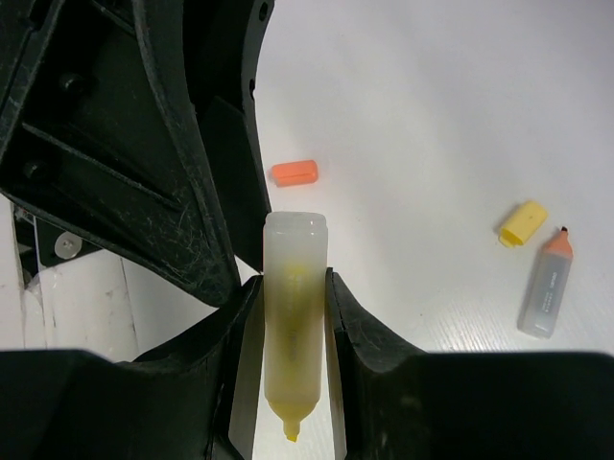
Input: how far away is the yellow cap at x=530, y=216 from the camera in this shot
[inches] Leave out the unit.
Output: 13.3
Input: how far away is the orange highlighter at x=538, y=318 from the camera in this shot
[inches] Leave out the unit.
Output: 12.7
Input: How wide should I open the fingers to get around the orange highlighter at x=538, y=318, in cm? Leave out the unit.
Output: 2.6
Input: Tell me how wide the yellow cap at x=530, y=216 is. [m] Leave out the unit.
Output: 0.023
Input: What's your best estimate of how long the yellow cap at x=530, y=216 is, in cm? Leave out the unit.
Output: 4.7
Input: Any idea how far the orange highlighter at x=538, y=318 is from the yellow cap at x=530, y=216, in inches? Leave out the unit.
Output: 3.5
